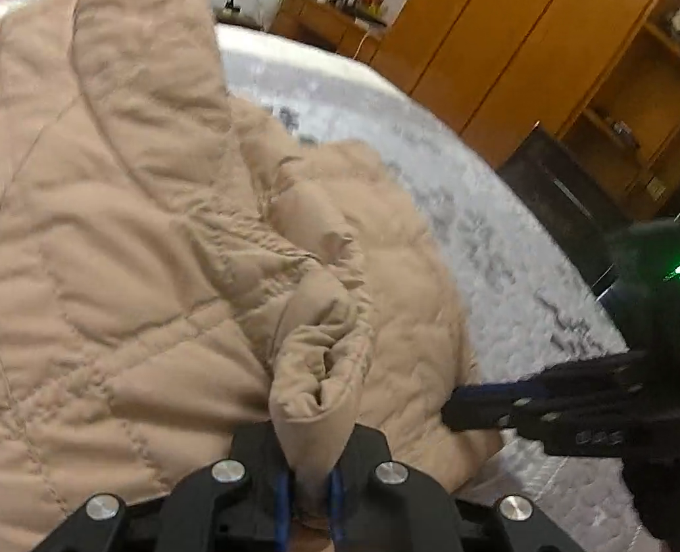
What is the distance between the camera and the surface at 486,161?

164.4 centimetres

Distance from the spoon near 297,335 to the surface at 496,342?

no spoon in this image

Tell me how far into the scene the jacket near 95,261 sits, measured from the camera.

12.3 centimetres

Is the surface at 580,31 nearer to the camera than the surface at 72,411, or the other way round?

the surface at 72,411

